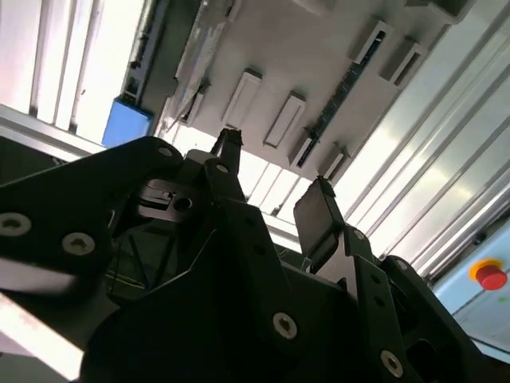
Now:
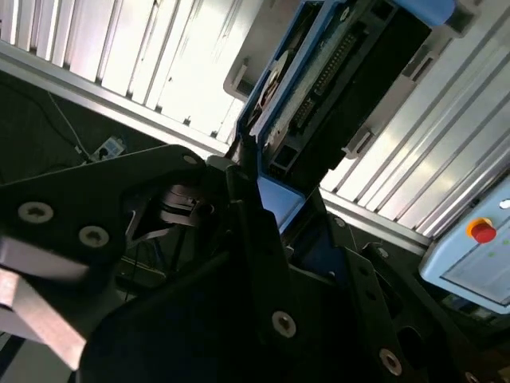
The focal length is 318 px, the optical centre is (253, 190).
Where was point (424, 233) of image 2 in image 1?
[419, 270]
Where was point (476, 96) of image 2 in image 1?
[481, 104]
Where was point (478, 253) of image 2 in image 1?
[484, 299]
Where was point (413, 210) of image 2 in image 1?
[403, 245]
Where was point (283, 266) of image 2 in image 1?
on the gripper
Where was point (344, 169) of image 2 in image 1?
hidden
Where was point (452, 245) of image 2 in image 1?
[451, 289]
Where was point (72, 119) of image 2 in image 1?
hidden
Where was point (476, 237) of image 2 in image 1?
[481, 282]
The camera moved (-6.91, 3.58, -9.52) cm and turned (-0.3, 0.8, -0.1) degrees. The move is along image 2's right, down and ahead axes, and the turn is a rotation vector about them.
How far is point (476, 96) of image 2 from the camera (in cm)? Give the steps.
In image 1: (481, 104)
Lens distortion: small
Without the rotation = (481, 104) rotated by (0.3, -0.8, 0.1) degrees = (475, 103)
Shift in y = 103 - 96 = 7 px, too small to triangulate
Depth by eye ≈ 40.5 cm
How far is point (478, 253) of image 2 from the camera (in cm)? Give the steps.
In image 1: (484, 299)
Lens distortion: small
Without the rotation = (484, 299) rotated by (0.3, -0.8, 0.1) degrees = (477, 296)
Shift in y = 296 - 253 = 43 px
Pixels from centre = 296 - 190 = 106 px
Depth = (focal length * move down - pixels from centre * move ahead) / shift = (318 * 3.58 - 106 * (-9.52)) / 43 = (1138.44 - (-1009.12)) / 43 = 2147.56 / 43 = 49.9 cm
